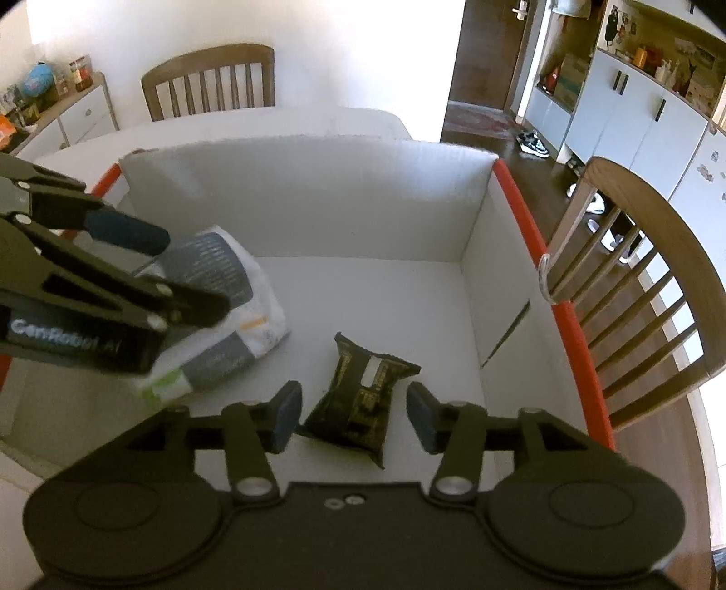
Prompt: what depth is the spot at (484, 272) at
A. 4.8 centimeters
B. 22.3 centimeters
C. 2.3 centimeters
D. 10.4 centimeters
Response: B

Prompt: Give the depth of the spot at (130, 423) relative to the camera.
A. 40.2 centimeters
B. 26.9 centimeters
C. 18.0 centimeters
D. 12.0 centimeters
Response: C

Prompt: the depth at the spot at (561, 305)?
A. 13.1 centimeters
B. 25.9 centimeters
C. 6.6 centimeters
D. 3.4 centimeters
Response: A

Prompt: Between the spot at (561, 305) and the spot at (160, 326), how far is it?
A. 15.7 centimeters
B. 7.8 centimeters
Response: A

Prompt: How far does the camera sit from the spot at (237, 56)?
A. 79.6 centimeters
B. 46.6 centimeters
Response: A

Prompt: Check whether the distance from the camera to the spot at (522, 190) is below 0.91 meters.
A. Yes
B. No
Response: B

